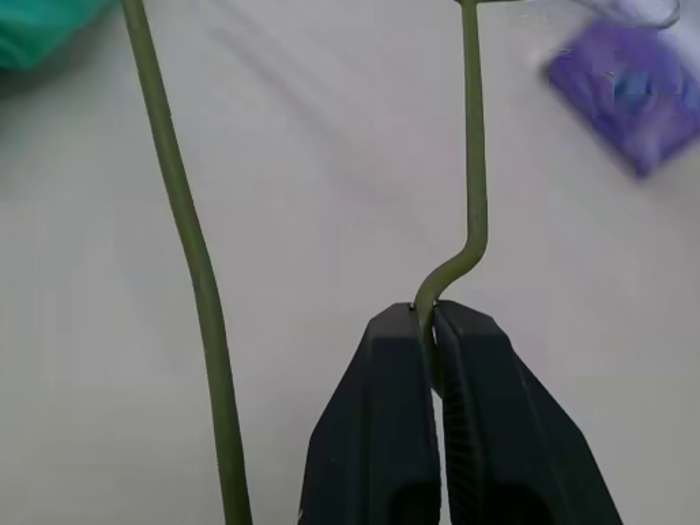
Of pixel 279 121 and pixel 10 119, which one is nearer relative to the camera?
pixel 10 119

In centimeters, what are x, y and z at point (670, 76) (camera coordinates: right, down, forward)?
(22.0, -12.8, 35.8)

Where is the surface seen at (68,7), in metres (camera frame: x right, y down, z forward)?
(-0.094, -0.086, 0.181)

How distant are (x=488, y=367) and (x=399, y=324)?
0.054 feet

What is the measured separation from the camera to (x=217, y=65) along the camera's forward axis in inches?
8.95

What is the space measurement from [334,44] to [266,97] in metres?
0.068

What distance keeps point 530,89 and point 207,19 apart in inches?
9.21

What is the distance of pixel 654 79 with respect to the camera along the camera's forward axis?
363mm

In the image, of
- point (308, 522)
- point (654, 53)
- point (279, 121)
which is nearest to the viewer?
point (308, 522)

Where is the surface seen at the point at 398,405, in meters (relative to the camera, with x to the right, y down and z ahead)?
(0.006, 0.018, 0.068)

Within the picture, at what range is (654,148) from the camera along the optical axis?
39.0 cm

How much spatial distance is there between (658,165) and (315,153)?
1.016 ft

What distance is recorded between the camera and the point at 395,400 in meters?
0.068

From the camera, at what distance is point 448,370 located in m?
0.077

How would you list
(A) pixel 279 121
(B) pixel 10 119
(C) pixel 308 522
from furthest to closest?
(A) pixel 279 121
(B) pixel 10 119
(C) pixel 308 522

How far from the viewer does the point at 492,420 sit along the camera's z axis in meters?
0.066

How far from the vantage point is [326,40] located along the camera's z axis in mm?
278

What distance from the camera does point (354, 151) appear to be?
24.5 cm

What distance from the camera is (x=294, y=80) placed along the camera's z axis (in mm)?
250
